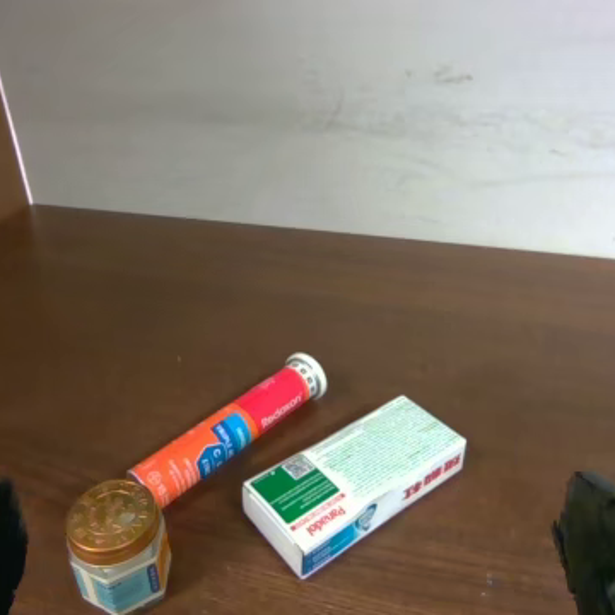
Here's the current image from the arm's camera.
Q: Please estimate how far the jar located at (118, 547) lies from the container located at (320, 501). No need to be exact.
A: ~97 millimetres
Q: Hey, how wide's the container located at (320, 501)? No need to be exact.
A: ~51 millimetres
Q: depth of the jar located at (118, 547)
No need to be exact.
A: ~229 millimetres
